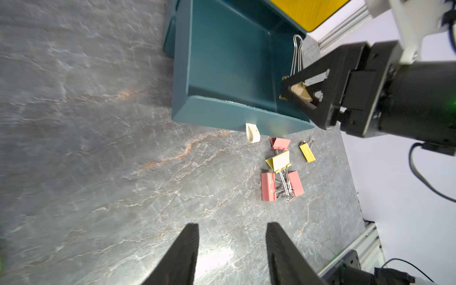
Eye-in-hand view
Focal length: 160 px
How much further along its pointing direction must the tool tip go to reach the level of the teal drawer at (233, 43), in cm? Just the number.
23.5
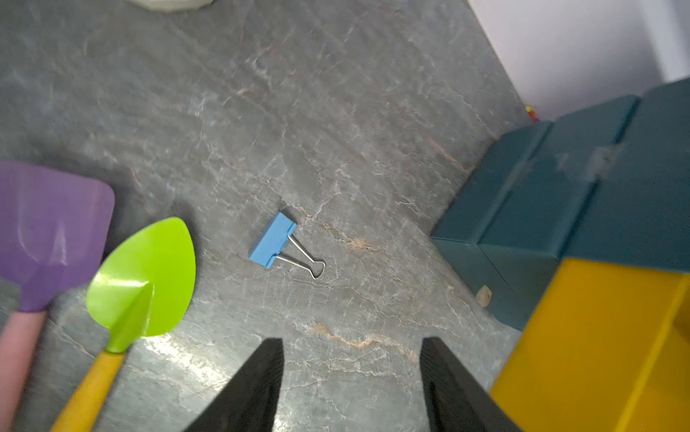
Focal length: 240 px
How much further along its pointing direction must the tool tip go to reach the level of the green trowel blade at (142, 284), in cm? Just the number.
9.8
